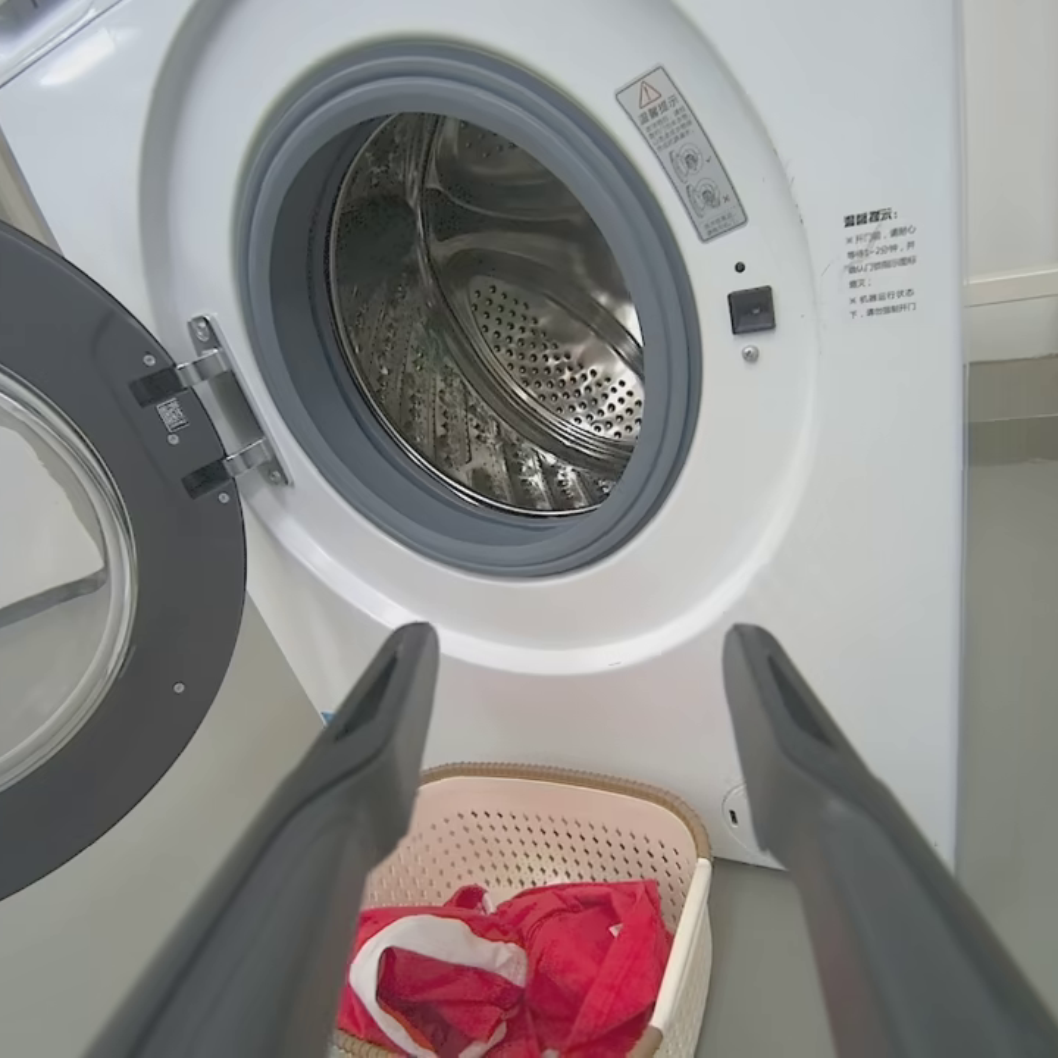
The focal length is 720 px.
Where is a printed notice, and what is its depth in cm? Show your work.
Location: (882, 237)
Edges: (879, 209), (879, 318)
Size in the image = 318 − 209 = 109 px
True size ≈ 4.5 cm
Depth = focal length × true size ÷ size in the image = 720 × 4.5 ÷ 109 = 29.7 cm
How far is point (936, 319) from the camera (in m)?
0.306
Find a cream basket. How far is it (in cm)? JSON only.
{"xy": [516, 828], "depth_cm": 57.5}
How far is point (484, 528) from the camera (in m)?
0.546
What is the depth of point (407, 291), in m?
0.748
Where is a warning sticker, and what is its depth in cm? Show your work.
Location: (653, 100)
Edges: (639, 79), (730, 230)
Size in the image = √((730 − 639)² + (230 − 79)²) = 176 px
True size ≈ 7.8 cm
Depth = focal length × true size ÷ size in the image = 720 × 7.8 ÷ 176 = 31.9 cm
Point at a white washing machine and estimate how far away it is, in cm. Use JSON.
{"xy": [476, 200], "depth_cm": 70.9}
